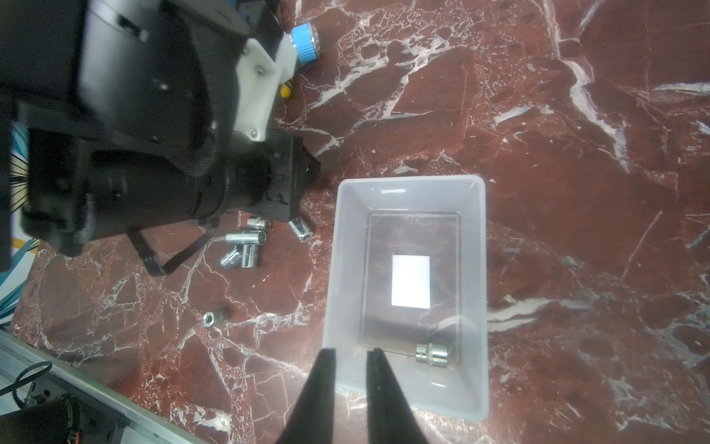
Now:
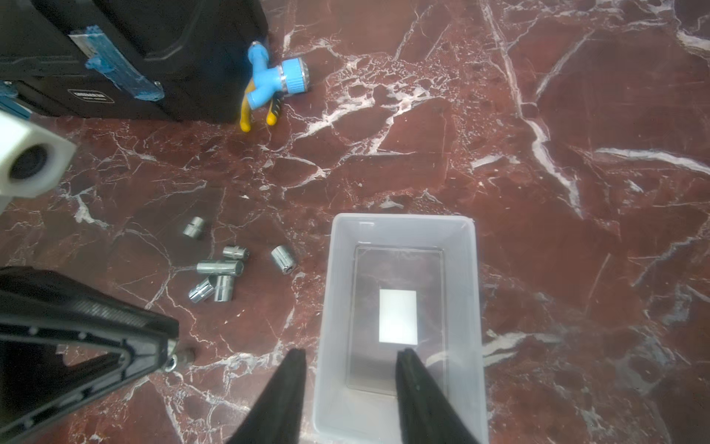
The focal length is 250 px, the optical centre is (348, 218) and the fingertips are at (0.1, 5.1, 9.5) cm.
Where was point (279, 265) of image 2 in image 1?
[297, 233]
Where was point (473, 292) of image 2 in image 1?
[480, 257]
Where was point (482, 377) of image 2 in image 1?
[485, 345]
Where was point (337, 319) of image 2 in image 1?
[348, 285]
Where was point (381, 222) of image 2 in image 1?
[387, 186]
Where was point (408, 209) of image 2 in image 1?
[422, 173]
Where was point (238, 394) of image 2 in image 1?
[266, 348]
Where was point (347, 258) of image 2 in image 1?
[358, 225]
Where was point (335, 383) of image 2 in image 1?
[349, 343]
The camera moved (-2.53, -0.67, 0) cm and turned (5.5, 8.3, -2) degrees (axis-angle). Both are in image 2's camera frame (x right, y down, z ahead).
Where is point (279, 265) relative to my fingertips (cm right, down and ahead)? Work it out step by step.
Match in image 1: (297, 233)
Lens distortion: small
With the camera's turn undone = (297, 233) rotated by (-5.5, -8.3, 2) degrees = (256, 256)
Shift in x = 256 - 279 = -23 px
Pixels from centre = 256 - 348 = -92 px
Depth = (focal length · move right - pixels from centre · move ahead) / shift = (250 · (-2.53) - (-92) · 0) / (-23) = (-632.5 - 0) / (-23) = -632.5 / (-23) = 27.5 cm
Right of the camera ≈ -7.6 cm
Down from the camera ≈ 4.8 cm
From the fingertips = (right, down, depth) - fingertips = (-7.6, 4.8, 27.5) - (0.1, 5.1, 9.5) = (-7.7, -0.3, 18.0) cm
Between the fingers? no
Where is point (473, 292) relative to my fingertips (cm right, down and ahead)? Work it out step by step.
Match in image 1: (480, 257)
Lens distortion: small
With the camera's turn undone = (480, 257) rotated by (-5.5, -8.3, 2) degrees = (437, 283)
Shift in x = 437 - 473 = -36 px
Pixels from centre = 437 - 348 = 89 px
Depth = (focal length · move right - pixels from centre · move ahead) / shift = (250 · (-2.53) - 89 · 0) / (-36) = (-632.5 - 0) / (-36) = -632.5 / (-36) = 17.6 cm
Right of the camera ≈ 8.8 cm
Down from the camera ≈ 4.9 cm
From the fingertips = (right, down, depth) - fingertips = (8.8, 4.9, 17.6) - (0.1, 5.1, 9.5) = (8.7, -0.2, 8.1) cm
Between the fingers? no
